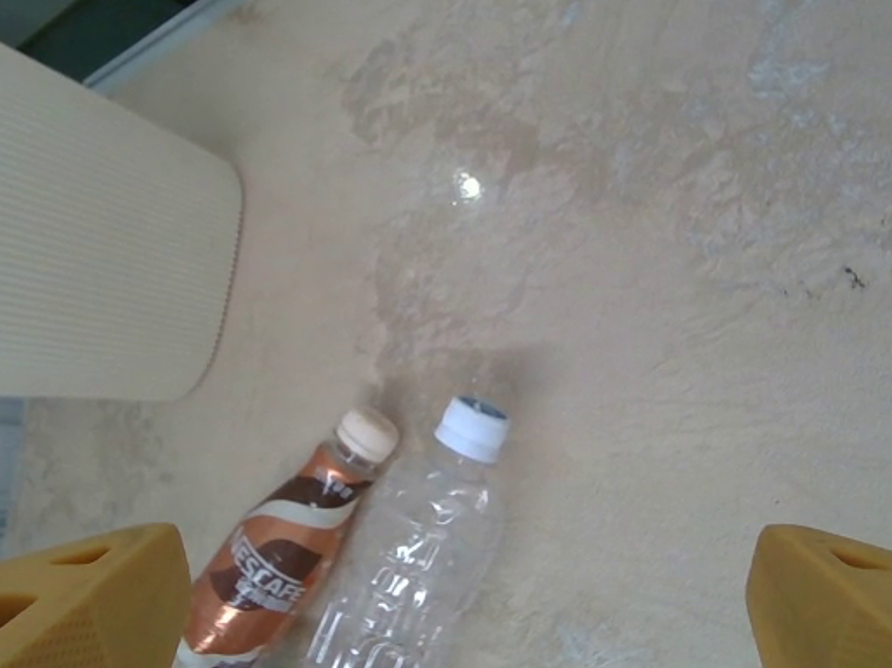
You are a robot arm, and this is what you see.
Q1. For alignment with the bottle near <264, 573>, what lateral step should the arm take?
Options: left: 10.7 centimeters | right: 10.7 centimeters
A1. left: 10.7 centimeters

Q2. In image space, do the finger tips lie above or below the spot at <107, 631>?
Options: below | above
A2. above

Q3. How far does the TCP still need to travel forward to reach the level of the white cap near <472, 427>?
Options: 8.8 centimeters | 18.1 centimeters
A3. 18.1 centimeters

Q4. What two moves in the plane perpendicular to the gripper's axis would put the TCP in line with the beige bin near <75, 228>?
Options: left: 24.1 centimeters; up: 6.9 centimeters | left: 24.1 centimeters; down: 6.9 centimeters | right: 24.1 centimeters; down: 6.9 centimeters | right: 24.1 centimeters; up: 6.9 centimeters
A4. left: 24.1 centimeters; down: 6.9 centimeters

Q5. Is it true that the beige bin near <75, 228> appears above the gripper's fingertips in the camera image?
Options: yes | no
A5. yes

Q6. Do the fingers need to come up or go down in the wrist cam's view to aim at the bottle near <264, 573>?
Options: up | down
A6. down

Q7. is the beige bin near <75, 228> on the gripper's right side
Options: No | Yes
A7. No

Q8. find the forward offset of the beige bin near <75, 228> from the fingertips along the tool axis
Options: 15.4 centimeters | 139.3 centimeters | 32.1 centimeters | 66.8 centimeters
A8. 32.1 centimeters

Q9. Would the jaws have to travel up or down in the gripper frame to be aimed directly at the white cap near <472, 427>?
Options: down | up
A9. down

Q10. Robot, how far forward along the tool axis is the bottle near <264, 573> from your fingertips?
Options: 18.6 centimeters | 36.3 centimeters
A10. 18.6 centimeters

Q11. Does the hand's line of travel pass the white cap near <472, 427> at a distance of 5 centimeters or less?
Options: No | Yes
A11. No

